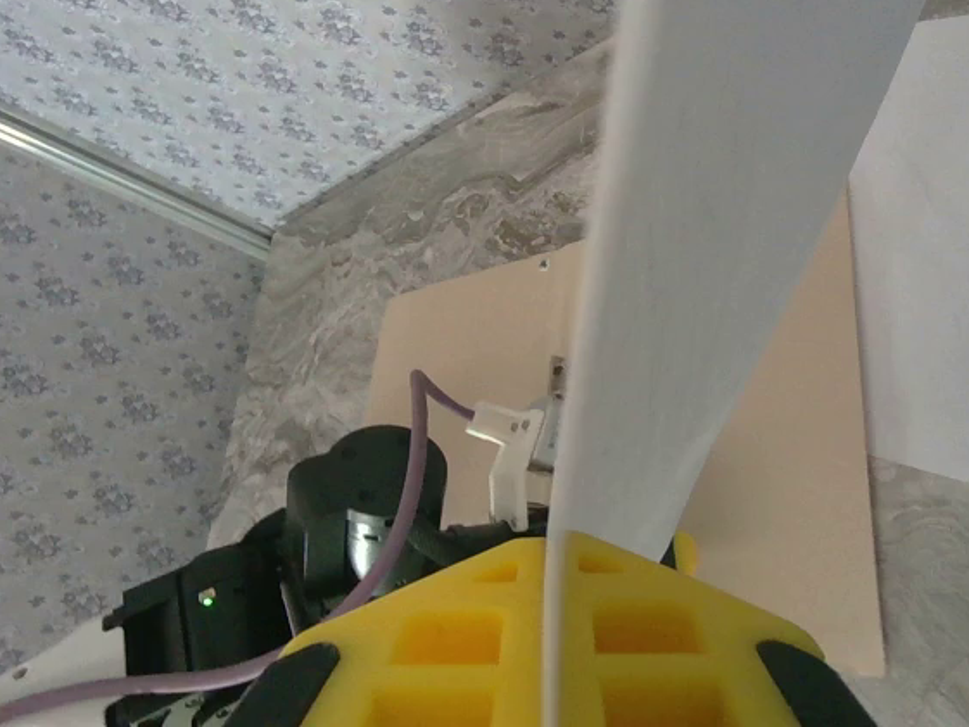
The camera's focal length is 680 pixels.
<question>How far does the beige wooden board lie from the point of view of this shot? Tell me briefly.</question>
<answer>Looks like 40.8 centimetres.</answer>
